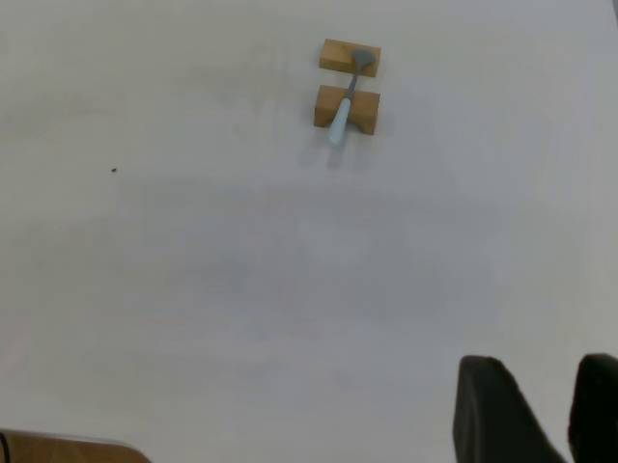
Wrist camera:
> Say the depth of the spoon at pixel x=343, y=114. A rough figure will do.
approx. 58cm
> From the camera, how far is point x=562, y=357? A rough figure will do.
approx. 50cm
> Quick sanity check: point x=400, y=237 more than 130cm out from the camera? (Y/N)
N
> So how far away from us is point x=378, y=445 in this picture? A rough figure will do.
approx. 46cm
